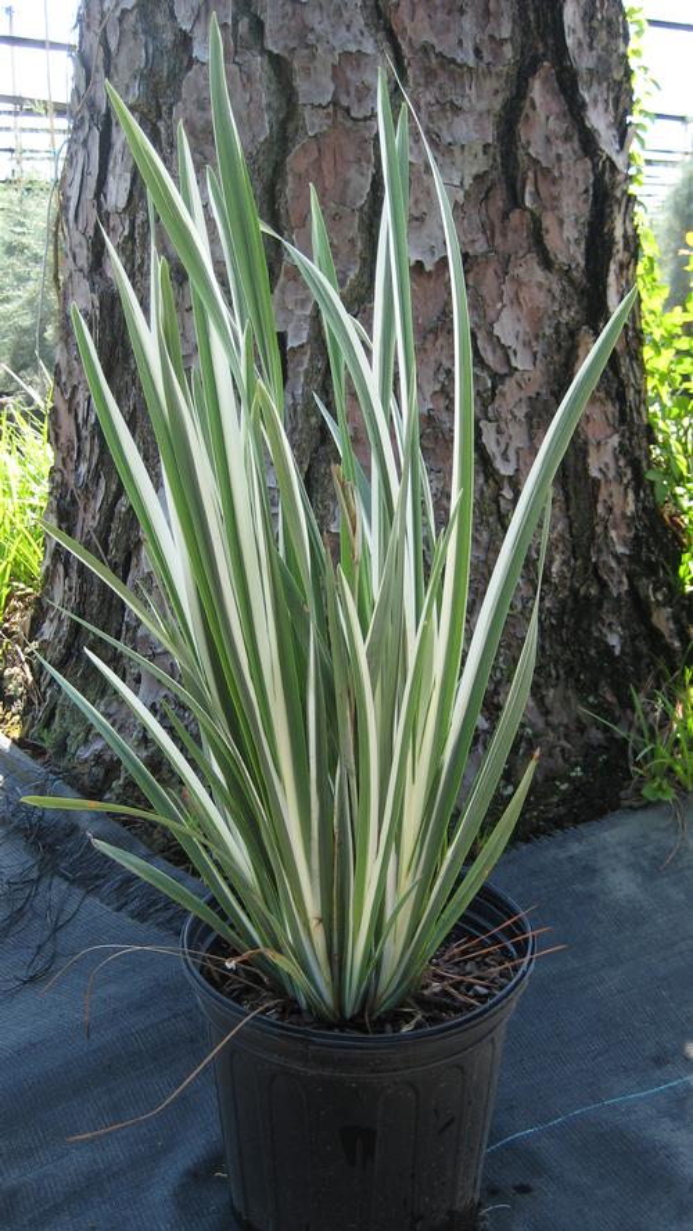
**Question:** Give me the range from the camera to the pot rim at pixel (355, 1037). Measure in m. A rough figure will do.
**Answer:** ~1.12 m.

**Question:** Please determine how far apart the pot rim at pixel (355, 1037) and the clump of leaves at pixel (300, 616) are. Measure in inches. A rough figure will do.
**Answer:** ~11 in.

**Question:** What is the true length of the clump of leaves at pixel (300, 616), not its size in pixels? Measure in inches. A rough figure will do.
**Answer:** ~27 in.

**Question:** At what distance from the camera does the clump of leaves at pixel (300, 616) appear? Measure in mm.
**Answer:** ~1147 mm.

